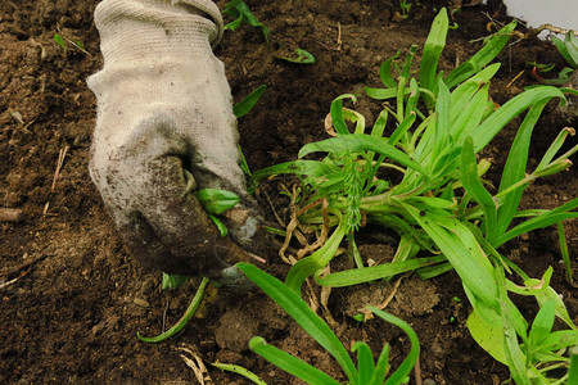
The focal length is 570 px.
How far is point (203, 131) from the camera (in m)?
0.347
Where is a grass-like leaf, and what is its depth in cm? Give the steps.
Pixel: (516, 167)
Edge pixels: (491, 241), (536, 103)
Span in the image = sqrt((536 - 491)^2 + (241 - 103)^2) = 145 px
Physical span ≈ 9.3 cm
Depth = focal length * physical span / span in the image = 570 * 9.3 / 145 = 36.6 cm
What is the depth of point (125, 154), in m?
0.324
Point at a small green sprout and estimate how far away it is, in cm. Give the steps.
Pixel: (183, 318)
Edge pixels: (150, 343), (208, 282)
Span in the image = sqrt((208 - 150)^2 + (343 - 282)^2) = 84 px
Physical span ≈ 5.4 cm
Depth = focal length * physical span / span in the image = 570 * 5.4 / 84 = 36.6 cm
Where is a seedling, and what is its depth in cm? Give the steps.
Pixel: (299, 57)
Edge pixels: (280, 58), (314, 57)
Span in the image = sqrt((314 - 280)^2 + (58 - 57)^2) = 34 px
Physical span ≈ 2.8 cm
Depth = focal length * physical span / span in the image = 570 * 2.8 / 34 = 46.9 cm
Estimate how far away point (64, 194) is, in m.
0.427
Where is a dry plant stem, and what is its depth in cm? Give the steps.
Pixel: (293, 227)
Edge pixels: (287, 263), (296, 186)
Span in the image = sqrt((296 - 287)^2 + (263 - 186)^2) = 78 px
Physical span ≈ 5.3 cm
Depth = focal length * physical span / span in the image = 570 * 5.3 / 78 = 38.7 cm
